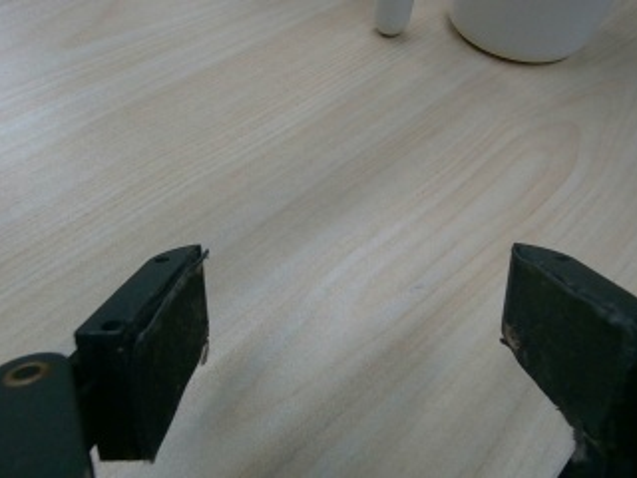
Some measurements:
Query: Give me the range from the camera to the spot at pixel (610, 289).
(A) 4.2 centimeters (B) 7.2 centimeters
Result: B
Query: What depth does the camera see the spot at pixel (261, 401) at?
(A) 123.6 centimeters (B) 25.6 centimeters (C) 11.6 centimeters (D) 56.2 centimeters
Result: C
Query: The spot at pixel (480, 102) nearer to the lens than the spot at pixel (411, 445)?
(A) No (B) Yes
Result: A
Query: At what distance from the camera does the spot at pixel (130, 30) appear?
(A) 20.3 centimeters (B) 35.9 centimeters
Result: A
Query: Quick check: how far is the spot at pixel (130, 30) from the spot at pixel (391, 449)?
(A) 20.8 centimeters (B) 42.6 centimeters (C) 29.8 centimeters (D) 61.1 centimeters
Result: A
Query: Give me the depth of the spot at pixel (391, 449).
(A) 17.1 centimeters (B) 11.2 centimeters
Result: B
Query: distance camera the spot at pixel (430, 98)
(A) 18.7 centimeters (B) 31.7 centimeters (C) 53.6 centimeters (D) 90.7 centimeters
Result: A
